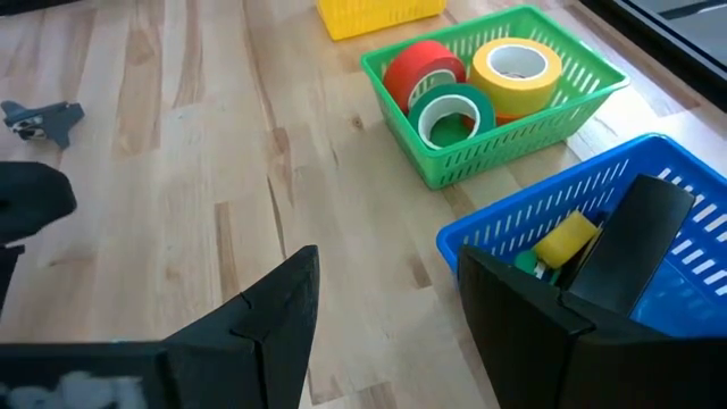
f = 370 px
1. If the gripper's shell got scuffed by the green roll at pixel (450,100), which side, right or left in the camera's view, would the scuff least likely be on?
left
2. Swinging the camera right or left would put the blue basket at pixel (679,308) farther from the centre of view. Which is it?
left
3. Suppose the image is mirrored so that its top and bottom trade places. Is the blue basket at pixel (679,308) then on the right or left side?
right
